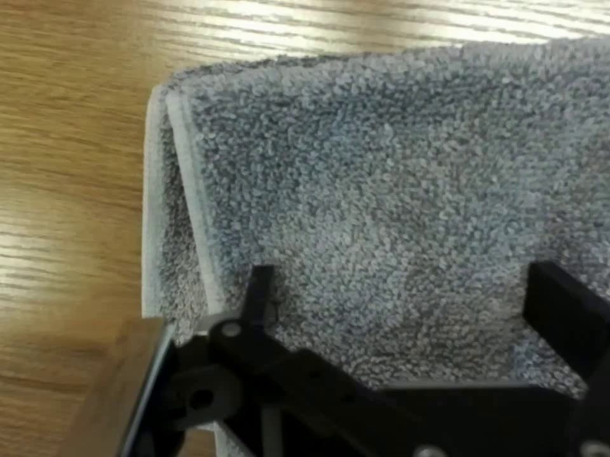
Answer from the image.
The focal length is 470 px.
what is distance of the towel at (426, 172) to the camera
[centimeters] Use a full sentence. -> Looking through the camera, the towel at (426, 172) is about 15.7 cm away.
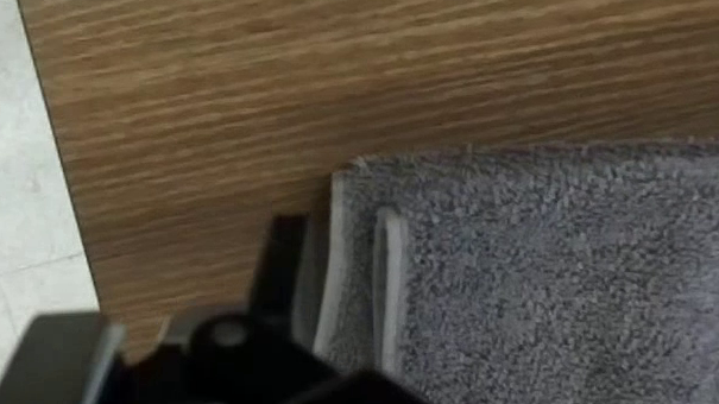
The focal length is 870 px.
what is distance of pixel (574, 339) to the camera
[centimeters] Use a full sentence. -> Looking through the camera, pixel (574, 339) is about 24.6 cm away.
